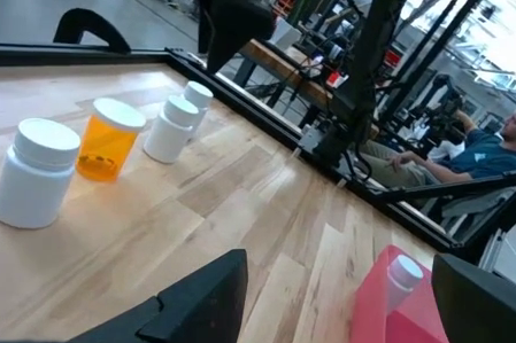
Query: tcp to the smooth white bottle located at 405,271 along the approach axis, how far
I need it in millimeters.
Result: 266 millimeters
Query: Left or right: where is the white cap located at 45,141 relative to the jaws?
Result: Left
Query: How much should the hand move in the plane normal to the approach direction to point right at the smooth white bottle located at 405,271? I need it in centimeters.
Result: Right: 9.2 centimeters, down: 15.2 centimeters
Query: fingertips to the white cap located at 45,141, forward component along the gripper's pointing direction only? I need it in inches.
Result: 5.5 inches
